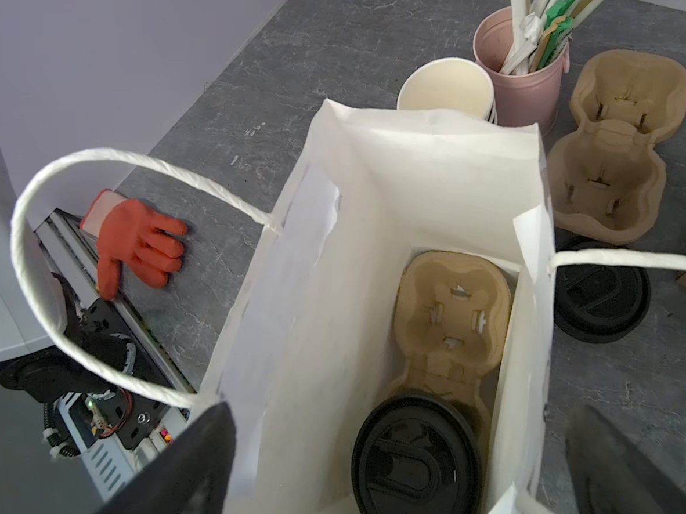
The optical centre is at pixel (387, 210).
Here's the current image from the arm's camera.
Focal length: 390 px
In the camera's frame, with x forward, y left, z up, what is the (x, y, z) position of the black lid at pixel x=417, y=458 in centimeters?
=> (25.9, -1.3, -15.7)
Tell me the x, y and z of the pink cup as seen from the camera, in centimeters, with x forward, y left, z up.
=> (40.3, -13.1, 10.5)
